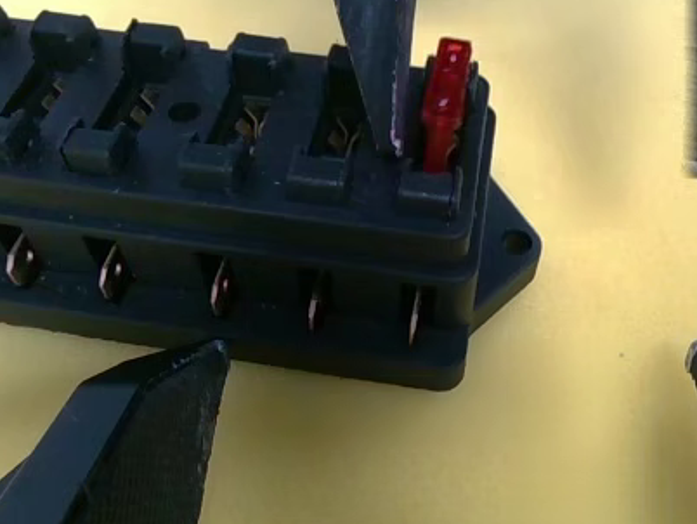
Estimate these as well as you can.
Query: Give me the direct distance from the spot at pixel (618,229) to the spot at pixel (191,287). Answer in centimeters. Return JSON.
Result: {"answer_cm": 7.7}
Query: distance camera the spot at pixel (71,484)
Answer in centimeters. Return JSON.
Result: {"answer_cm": 6.2}
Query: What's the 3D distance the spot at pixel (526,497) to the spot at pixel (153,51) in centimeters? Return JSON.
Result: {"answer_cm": 8.7}
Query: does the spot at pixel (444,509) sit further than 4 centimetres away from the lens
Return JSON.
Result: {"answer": true}
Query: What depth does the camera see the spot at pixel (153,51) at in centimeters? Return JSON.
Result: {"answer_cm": 10.7}
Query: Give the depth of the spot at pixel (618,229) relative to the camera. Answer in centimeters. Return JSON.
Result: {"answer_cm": 12.5}
